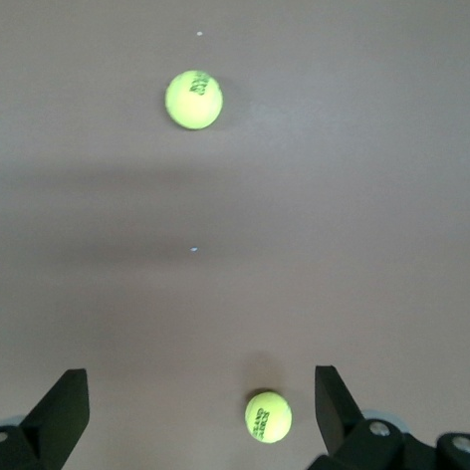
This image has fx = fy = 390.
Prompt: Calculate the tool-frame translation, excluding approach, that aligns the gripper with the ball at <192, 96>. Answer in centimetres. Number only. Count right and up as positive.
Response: (-3, 18)

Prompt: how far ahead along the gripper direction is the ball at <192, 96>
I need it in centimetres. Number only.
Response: 30

